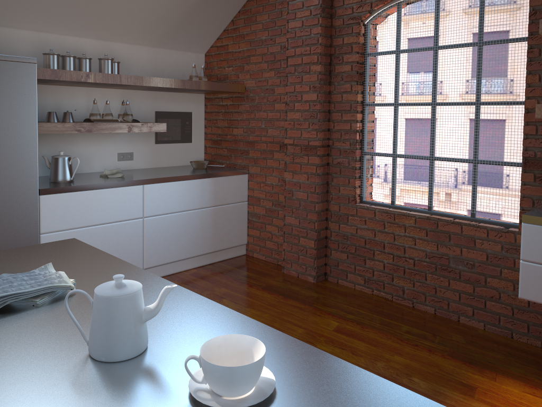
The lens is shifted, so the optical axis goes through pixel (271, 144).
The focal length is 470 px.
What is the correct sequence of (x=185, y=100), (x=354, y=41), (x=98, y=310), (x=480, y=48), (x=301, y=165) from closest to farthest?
(x=98, y=310)
(x=480, y=48)
(x=354, y=41)
(x=301, y=165)
(x=185, y=100)

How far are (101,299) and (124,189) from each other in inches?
115

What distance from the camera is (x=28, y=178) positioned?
318 cm

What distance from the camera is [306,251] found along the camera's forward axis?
399 centimetres

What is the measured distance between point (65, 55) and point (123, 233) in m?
1.46

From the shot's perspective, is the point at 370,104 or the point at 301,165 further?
the point at 301,165

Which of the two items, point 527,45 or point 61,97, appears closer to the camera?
point 527,45

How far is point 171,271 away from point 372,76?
7.93 feet

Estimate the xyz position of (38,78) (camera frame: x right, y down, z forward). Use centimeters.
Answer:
(-163, -47, 326)

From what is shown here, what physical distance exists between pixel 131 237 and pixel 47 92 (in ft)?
4.67

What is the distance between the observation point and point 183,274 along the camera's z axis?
4104 millimetres

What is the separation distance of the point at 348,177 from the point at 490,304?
4.48 ft

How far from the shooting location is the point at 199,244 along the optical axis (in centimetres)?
427

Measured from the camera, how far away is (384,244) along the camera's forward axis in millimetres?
3616

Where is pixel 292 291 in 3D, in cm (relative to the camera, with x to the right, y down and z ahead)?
(17, 117, 374)

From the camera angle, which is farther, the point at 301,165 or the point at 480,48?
the point at 301,165

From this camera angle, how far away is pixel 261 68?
14.7 feet

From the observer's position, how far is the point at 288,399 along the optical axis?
80 cm

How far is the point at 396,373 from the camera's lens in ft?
8.36

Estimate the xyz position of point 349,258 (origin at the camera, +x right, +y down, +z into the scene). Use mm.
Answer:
(647, 938, 3834)

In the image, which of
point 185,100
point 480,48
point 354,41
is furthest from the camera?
point 185,100

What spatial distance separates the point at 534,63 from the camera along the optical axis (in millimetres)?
2834

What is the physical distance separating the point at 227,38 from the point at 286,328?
295cm
